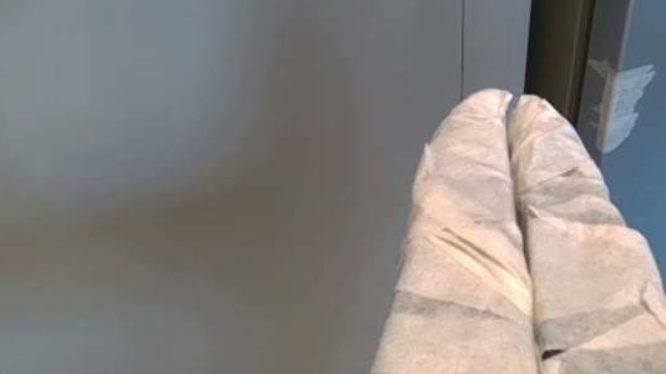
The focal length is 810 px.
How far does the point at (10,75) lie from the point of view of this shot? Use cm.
Approx. 56.4 cm.
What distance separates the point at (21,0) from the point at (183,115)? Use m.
Approx. 0.147 m.
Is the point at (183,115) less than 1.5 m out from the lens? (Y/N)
Y.
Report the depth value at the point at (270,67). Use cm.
Approx. 63.7 cm.
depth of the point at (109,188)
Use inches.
Approx. 26.0 in.
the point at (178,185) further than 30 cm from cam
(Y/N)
Y.
